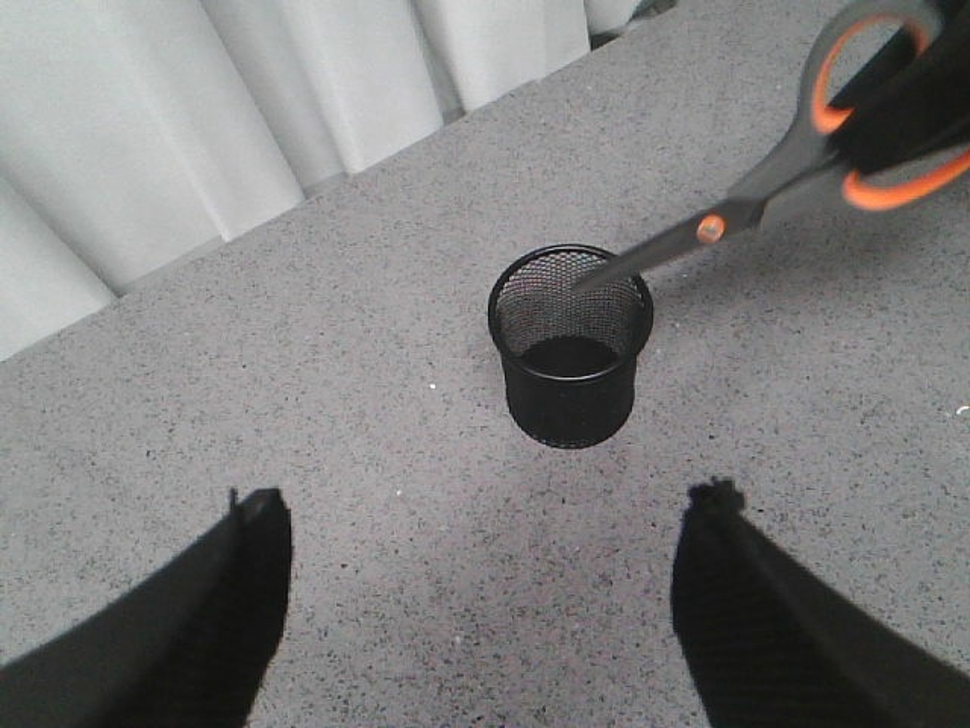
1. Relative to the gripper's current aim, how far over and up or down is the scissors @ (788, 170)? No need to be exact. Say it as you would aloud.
Right by one hundred twenty-four millimetres; up by twenty-seven millimetres
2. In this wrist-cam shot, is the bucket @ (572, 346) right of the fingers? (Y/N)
Y
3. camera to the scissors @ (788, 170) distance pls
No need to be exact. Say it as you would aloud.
Three hundred two millimetres
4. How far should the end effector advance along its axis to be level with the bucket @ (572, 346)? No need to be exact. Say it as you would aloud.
Three hundred fifty-nine millimetres
